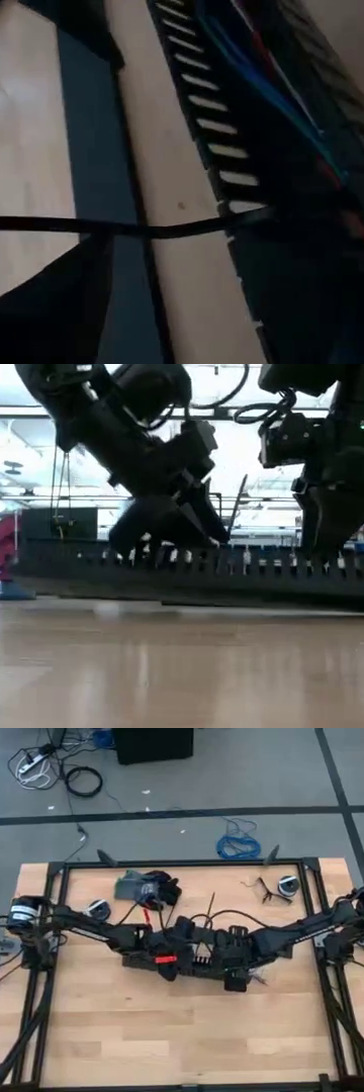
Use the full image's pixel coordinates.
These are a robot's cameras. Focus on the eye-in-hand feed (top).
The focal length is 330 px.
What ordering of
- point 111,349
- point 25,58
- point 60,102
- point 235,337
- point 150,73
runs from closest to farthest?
1. point 235,337
2. point 111,349
3. point 150,73
4. point 60,102
5. point 25,58

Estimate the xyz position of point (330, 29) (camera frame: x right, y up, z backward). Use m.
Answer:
(0.072, 0.074, -0.167)

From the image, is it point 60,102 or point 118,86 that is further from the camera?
point 60,102

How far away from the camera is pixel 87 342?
71 millimetres

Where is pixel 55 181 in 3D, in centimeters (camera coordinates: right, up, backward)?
(-9.7, 0.0, -24.1)

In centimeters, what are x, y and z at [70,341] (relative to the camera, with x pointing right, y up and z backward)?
(-2.1, -3.0, -5.9)

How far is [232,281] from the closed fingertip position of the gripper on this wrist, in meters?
0.063

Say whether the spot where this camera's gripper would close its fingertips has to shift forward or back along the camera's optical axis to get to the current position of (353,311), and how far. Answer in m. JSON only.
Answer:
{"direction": "back", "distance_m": 0.047}

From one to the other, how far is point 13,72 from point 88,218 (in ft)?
0.629

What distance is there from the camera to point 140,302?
177 millimetres

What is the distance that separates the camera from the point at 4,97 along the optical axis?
0.304 meters

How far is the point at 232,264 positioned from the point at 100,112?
5.27 inches

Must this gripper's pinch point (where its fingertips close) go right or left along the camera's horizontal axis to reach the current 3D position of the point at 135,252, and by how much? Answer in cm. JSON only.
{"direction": "left", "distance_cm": 2.6}

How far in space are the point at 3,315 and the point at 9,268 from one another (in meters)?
0.247

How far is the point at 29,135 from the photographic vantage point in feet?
0.885

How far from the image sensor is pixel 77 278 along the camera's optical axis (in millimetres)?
66

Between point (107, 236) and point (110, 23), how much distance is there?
0.686 ft

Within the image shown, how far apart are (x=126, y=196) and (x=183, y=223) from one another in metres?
0.041

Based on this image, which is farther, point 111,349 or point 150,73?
point 150,73

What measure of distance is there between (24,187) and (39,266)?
6.9 centimetres

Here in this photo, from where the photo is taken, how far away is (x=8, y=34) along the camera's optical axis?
1.076 ft

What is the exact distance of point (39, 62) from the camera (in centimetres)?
28.6

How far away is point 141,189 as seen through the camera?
200 mm

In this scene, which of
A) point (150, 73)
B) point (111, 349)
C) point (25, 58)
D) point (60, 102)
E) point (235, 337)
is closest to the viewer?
point (235, 337)

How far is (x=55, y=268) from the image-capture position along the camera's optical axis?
71mm

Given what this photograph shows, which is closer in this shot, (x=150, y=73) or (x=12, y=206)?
(x=150, y=73)

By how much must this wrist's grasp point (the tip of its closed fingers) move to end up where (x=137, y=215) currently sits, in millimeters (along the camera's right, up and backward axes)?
(-25, 0, -81)
